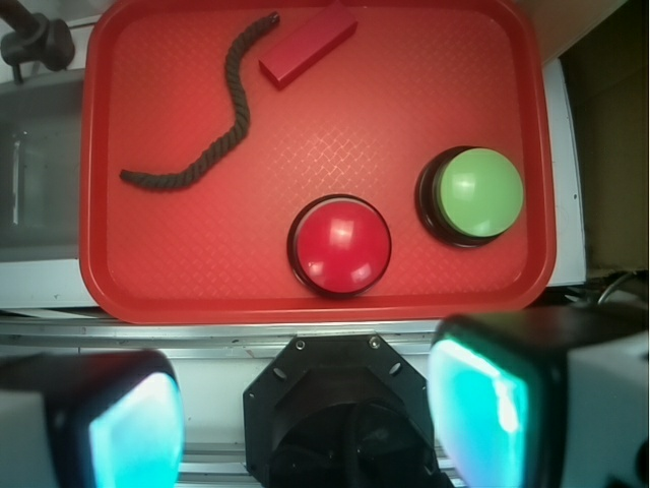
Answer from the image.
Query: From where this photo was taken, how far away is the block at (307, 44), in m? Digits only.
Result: 0.290
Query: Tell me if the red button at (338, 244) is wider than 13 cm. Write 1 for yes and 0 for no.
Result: 0
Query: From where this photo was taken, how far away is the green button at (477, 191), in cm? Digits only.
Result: 26.2
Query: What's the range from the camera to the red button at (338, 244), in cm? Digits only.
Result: 26.3
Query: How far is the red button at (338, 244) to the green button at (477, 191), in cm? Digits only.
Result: 11.9
